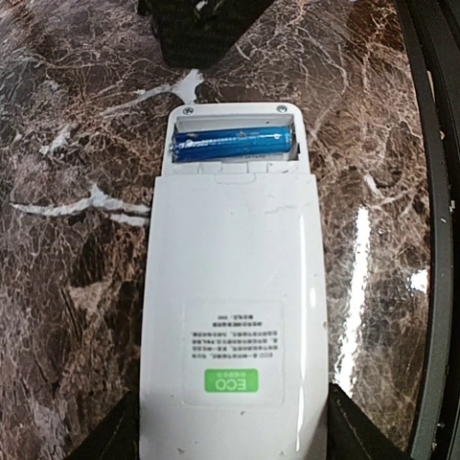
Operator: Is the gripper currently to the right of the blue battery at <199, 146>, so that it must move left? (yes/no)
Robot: Yes.
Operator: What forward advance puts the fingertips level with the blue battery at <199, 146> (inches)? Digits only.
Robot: 2.1
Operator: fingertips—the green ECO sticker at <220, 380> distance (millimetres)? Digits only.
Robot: 15
